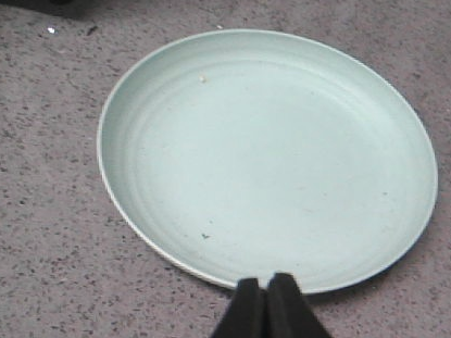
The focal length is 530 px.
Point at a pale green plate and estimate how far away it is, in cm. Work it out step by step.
Location: (261, 155)
Edges: (98, 146), (436, 174)
Apparent size = √((436 - 98)² + (174 - 146)²) = 339 px
Physical size ≈ 19.7 cm
Depth = focal length · physical size / apparent size = 530 · 19.7 / 339 = 30.8 cm
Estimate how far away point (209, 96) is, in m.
0.363
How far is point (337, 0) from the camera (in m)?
0.471
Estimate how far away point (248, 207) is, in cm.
31.3
